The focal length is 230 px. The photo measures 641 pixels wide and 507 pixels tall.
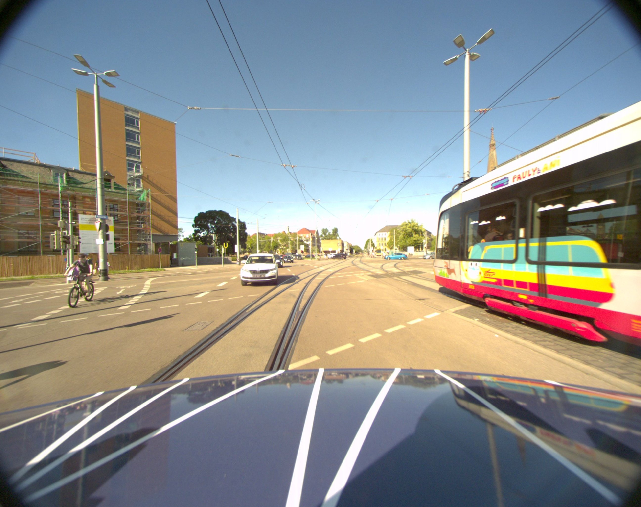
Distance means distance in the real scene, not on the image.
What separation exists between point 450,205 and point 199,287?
39.4ft

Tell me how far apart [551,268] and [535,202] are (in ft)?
3.81

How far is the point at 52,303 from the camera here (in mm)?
9033

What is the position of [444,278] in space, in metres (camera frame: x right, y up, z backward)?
(3.86, -0.70, -7.08)

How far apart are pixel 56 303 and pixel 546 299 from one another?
1552 centimetres

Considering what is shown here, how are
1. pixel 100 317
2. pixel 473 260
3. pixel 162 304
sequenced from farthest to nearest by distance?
pixel 162 304
pixel 100 317
pixel 473 260

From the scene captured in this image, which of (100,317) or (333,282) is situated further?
(333,282)

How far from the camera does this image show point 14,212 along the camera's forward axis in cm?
2618

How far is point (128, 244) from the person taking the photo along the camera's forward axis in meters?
32.7

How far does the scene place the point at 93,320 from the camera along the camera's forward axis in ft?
21.2

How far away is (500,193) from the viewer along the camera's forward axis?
4.69 m

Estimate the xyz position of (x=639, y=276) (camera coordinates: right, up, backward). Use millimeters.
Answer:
(3776, -247, -2679)

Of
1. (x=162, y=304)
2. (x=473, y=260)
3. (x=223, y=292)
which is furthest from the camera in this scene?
(x=223, y=292)

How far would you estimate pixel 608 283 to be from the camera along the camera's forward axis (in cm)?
293

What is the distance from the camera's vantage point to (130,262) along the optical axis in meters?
29.6

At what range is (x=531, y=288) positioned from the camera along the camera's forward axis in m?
4.00

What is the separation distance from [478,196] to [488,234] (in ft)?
3.14

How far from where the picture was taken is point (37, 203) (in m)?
27.3

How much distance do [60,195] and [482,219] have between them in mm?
44277

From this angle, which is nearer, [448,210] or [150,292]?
[448,210]

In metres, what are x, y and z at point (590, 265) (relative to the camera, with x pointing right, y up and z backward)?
(3.76, -0.13, -3.14)

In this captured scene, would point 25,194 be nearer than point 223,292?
No

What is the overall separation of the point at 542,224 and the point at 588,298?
4.13 feet
